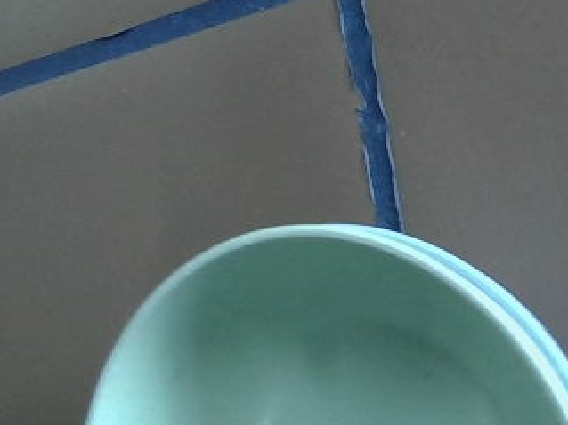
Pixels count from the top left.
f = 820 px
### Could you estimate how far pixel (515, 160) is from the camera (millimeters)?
Approx. 243 millimeters

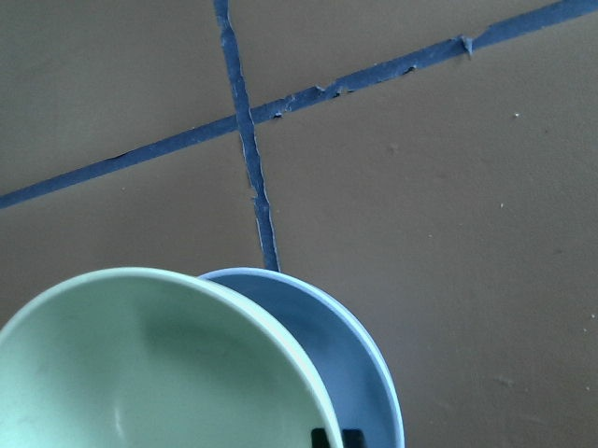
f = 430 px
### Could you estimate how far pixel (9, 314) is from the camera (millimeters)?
Approx. 322 millimeters

